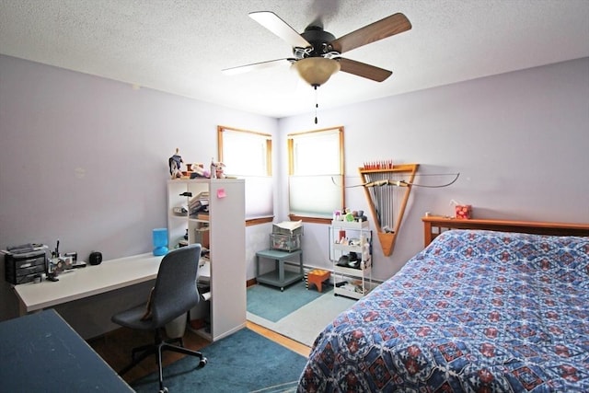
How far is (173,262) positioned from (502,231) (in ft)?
9.83

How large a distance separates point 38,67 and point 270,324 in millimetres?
3017

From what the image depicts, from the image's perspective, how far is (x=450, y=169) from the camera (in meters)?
3.20

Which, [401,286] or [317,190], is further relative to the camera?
[317,190]

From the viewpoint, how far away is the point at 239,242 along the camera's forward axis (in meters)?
2.86

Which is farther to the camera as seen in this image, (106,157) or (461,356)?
(106,157)

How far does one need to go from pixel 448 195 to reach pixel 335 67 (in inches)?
85.0

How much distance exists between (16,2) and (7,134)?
3.63 ft

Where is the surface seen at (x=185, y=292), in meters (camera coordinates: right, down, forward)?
(-0.82, 0.72, 2.24)

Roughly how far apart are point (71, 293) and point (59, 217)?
3.04 feet

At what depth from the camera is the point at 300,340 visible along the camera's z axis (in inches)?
104

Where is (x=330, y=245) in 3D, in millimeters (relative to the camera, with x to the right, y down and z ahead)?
(494, 663, 4031)

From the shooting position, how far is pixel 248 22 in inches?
73.5

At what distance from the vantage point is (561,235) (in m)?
2.64

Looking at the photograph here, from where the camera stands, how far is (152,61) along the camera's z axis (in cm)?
240

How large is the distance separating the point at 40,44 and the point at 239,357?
2763 millimetres

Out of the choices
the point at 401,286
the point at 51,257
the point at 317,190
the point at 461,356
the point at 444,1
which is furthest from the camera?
the point at 317,190

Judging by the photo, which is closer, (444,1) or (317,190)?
(444,1)

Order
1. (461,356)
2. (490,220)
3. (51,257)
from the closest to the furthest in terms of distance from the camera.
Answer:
(461,356) < (51,257) < (490,220)

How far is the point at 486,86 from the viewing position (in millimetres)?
2965

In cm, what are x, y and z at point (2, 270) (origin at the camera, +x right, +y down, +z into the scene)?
(-222, 56, 225)

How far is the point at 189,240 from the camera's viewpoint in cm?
303

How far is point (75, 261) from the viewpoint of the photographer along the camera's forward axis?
2.54m
